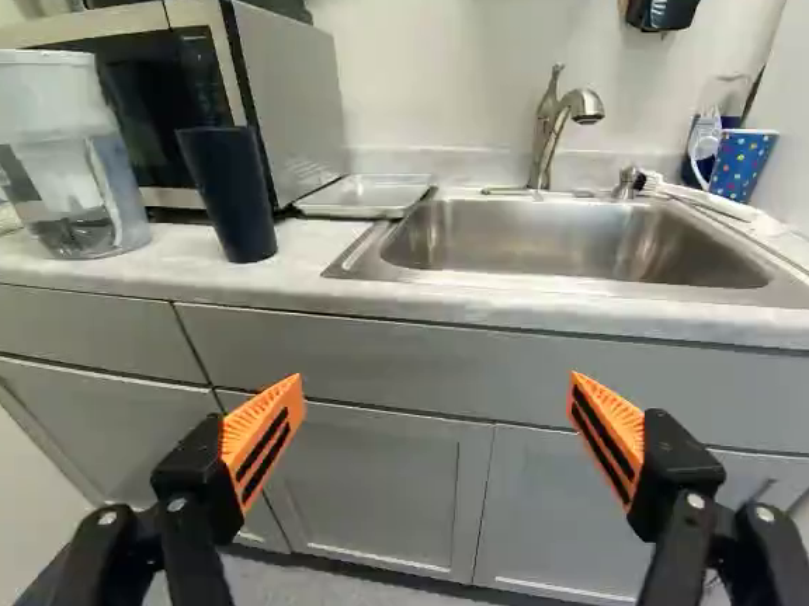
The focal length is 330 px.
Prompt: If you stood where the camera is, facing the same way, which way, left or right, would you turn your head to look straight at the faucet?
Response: Right

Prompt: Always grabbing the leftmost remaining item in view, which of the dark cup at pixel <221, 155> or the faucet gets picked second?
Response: The faucet

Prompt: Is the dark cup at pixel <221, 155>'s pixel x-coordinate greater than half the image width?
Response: No

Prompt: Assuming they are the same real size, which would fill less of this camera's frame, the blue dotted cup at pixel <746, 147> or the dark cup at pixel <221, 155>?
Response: The blue dotted cup

